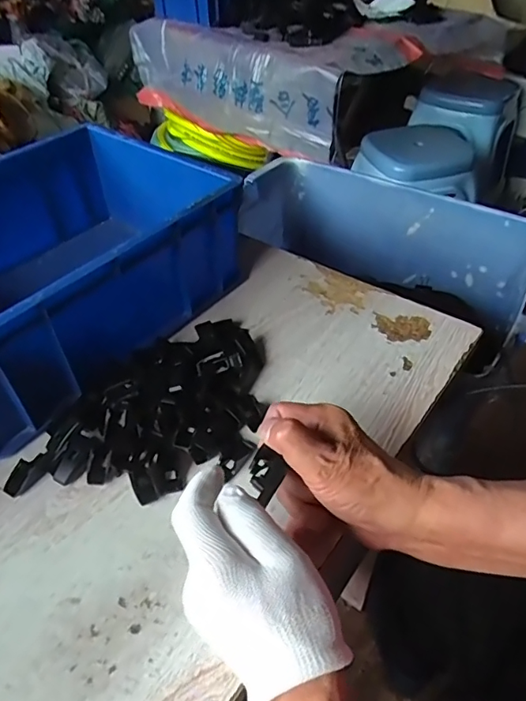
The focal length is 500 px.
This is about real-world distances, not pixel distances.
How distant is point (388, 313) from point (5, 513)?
40.7 centimetres

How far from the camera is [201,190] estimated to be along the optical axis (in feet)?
1.835

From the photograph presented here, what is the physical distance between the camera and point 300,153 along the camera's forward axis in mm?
1367

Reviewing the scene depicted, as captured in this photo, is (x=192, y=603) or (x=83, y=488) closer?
(x=192, y=603)

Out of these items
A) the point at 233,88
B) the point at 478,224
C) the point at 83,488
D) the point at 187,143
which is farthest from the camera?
the point at 187,143

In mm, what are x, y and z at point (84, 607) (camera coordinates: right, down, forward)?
(-123, 177, 346)

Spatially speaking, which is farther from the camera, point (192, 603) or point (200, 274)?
point (200, 274)

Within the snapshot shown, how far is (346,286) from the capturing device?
0.584 m

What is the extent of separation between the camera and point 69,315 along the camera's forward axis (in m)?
0.416

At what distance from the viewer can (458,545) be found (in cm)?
31.8

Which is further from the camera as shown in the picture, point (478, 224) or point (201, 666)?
point (478, 224)

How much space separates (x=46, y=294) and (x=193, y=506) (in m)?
0.205

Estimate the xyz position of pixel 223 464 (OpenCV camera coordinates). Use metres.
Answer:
(-0.033, 0.095, 0.420)

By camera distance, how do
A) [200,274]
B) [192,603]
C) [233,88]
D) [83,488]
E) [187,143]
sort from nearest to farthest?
[192,603], [83,488], [200,274], [233,88], [187,143]

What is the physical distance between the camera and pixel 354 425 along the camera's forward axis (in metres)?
0.350

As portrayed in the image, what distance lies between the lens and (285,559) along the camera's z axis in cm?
27.9

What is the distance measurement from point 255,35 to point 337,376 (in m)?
1.196

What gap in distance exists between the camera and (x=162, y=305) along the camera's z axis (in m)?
0.519

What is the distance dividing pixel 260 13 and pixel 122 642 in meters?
1.529

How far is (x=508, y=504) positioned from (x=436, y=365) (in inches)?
7.98

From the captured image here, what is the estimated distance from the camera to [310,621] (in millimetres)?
267

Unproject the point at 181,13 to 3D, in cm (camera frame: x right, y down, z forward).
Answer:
(-22.9, -94.3, 140.9)

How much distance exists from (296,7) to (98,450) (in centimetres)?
134.8
